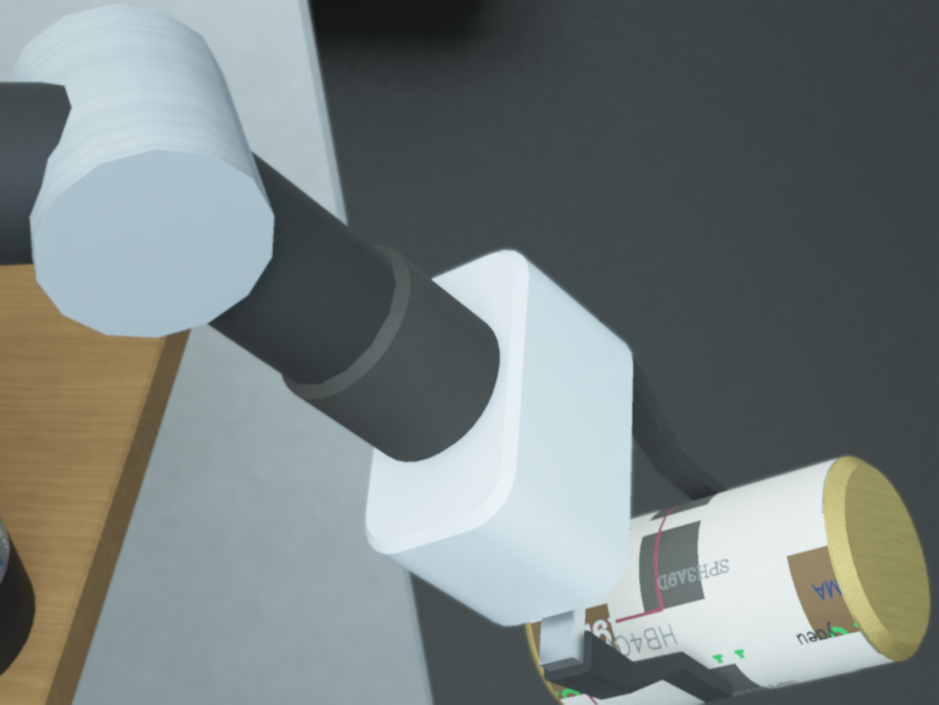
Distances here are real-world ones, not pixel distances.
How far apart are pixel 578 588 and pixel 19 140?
195 millimetres

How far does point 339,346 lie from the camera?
406 mm

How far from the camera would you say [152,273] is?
1.203 ft

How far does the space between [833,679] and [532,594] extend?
132.3 centimetres

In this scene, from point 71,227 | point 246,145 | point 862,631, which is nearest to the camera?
point 71,227

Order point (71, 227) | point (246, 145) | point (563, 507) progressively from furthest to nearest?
point (563, 507)
point (246, 145)
point (71, 227)

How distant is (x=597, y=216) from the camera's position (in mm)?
2224

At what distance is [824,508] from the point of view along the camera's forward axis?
49.5cm

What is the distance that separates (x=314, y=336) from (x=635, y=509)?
1496 mm

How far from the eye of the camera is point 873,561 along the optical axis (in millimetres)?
501

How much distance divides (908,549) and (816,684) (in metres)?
1.219

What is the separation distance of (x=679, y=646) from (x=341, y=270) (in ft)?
0.634

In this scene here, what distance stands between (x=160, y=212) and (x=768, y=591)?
24.0 cm

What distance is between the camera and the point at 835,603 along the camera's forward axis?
0.489 m

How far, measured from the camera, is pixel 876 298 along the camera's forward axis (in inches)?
81.58

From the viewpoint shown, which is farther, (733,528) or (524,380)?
(733,528)

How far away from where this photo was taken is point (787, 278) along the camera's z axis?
2.110 metres

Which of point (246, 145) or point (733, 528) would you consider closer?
point (246, 145)

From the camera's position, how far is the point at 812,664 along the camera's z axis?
0.507 m

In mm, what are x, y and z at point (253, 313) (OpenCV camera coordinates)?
(-52, -9, 392)

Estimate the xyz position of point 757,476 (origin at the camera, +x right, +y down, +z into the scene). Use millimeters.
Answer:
(336, 145, 1888)

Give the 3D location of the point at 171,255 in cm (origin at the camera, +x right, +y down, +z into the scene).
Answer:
(-6.7, -2.2, 36.5)
